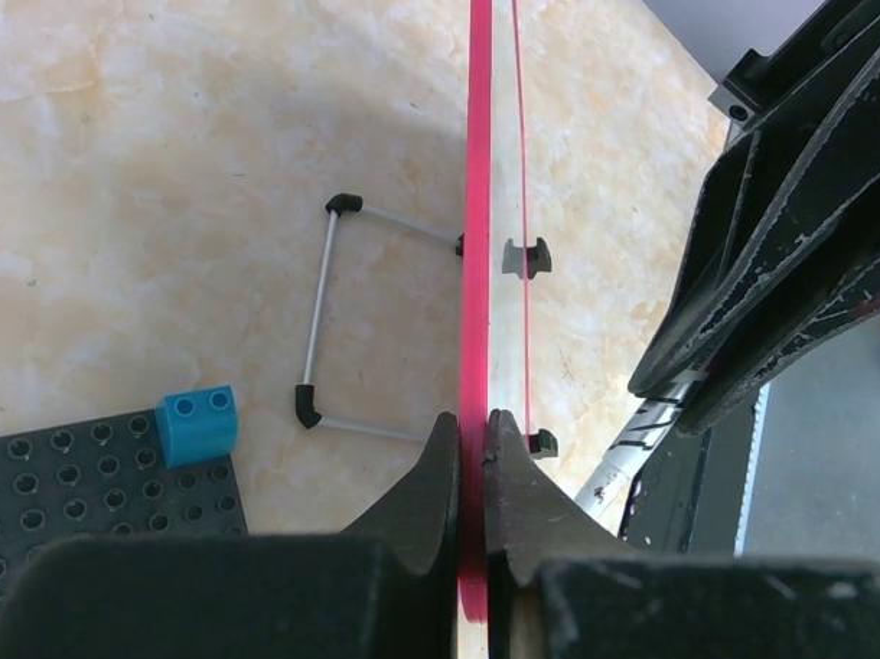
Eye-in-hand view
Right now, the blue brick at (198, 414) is 0.19 m from the gripper tips.
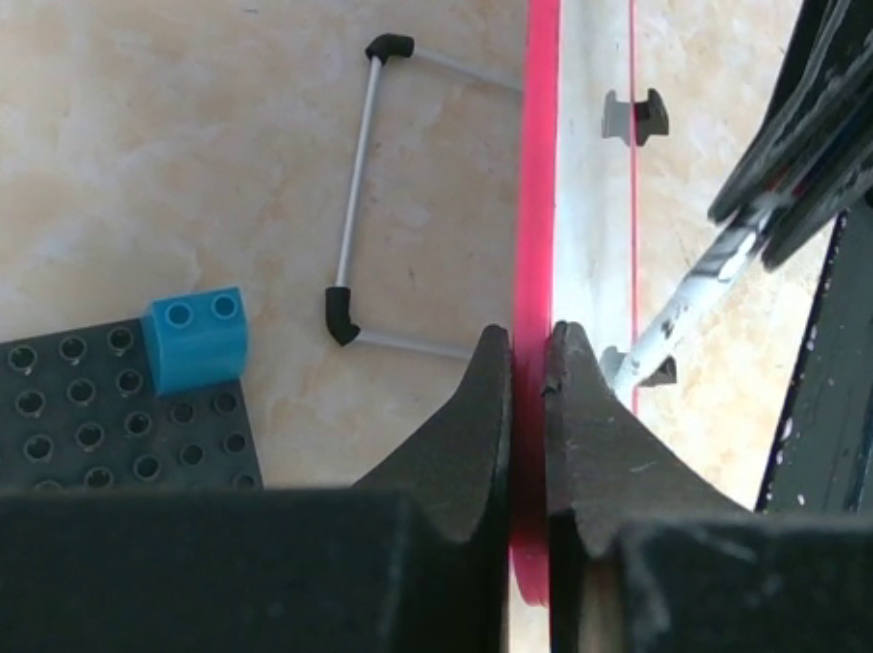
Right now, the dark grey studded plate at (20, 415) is 0.23 m from the gripper tips.
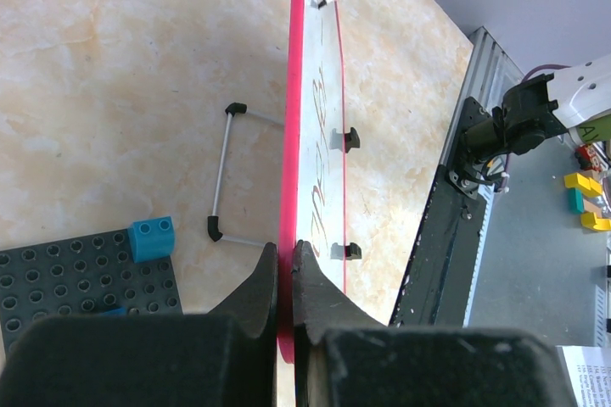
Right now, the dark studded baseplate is 0.22 m from the gripper tips.
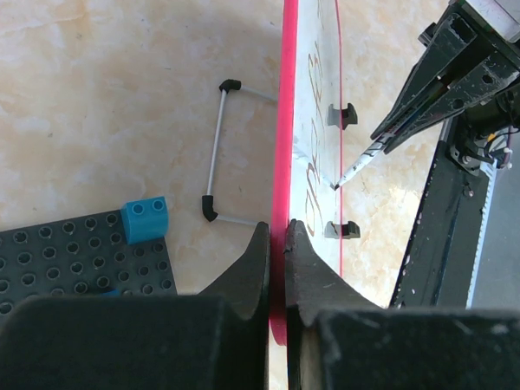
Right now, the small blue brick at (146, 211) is 0.19 m from the gripper tips.
